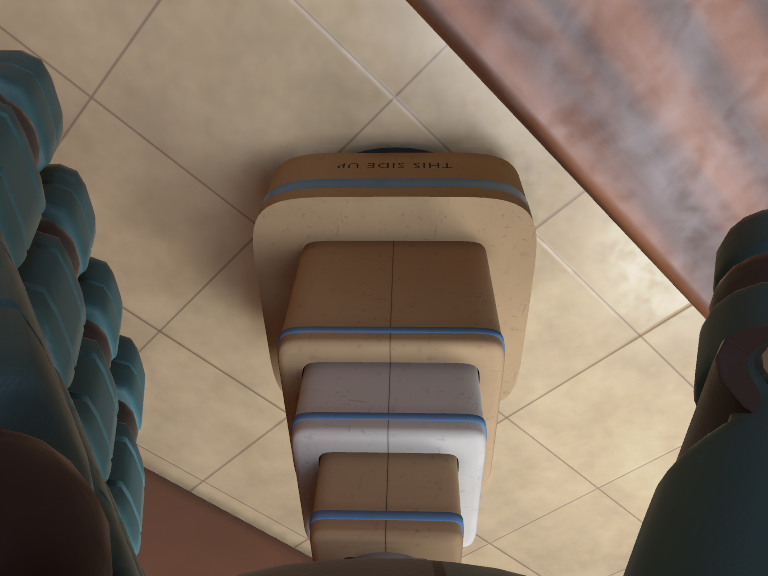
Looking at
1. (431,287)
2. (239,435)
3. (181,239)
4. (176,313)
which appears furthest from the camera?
(239,435)

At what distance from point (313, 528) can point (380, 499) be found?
0.087 m

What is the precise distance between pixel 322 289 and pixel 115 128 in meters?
0.564

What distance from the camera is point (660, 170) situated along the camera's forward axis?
15.79 inches

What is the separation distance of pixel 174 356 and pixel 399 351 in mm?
860

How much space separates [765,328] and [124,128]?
4.215 ft

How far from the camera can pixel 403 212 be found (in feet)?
3.575

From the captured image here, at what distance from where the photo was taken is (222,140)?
1.236 meters

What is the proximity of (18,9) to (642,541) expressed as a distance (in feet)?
4.326

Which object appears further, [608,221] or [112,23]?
[608,221]

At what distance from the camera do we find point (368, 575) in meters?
0.040

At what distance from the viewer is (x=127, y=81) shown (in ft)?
3.853

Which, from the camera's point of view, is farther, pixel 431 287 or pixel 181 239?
pixel 181 239

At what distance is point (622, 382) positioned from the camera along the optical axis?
1572 mm

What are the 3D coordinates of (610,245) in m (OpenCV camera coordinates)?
(0.474, -0.089, 1.343)

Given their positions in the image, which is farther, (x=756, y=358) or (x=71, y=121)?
(x=71, y=121)

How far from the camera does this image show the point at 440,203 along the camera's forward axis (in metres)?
1.077

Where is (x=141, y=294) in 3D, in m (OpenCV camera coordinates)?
(-0.554, 0.015, 1.465)

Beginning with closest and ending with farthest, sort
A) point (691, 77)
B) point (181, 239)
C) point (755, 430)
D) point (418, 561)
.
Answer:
point (418, 561), point (755, 430), point (691, 77), point (181, 239)

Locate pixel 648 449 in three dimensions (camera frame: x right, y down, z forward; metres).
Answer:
(0.706, 0.431, 1.713)

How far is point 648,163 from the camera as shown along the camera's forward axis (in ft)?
1.308

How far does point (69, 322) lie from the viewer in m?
0.130

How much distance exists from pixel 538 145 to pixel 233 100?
578mm
